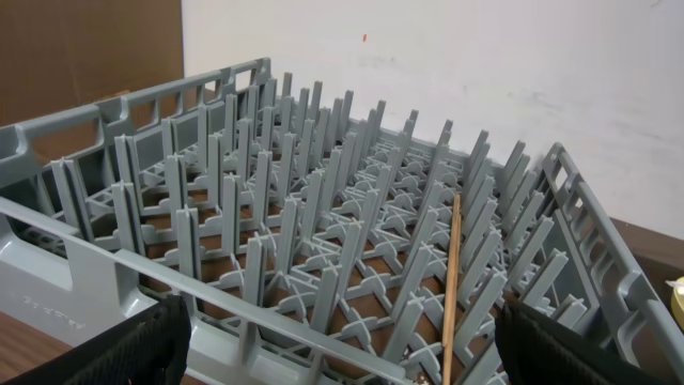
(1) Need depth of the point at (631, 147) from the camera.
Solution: 50.7 cm
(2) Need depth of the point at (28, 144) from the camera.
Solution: 26.9 cm
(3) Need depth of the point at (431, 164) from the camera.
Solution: 56.0 cm
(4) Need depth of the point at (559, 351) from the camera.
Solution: 6.9 cm
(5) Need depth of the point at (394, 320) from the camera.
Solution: 28.8 cm
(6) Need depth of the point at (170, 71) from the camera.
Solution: 66.6 cm
